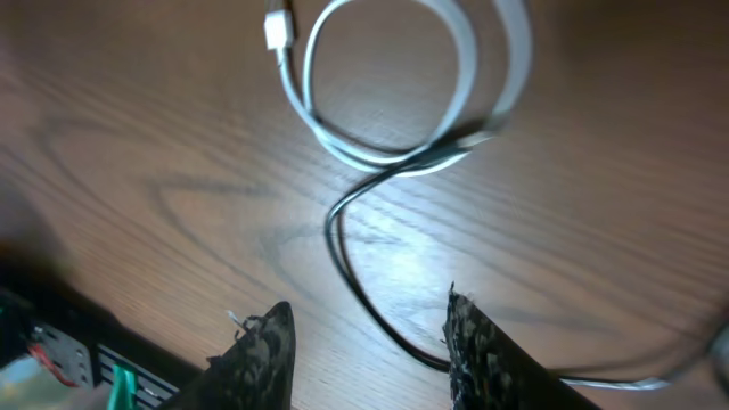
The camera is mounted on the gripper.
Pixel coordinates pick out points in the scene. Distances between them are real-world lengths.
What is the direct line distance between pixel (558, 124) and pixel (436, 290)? 11.0 cm.
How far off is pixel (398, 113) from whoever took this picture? 18.8 cm.
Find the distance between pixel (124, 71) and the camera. 23.8 cm.
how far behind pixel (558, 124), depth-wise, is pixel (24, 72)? 10.5 cm.
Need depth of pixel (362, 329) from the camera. 24.5 cm.
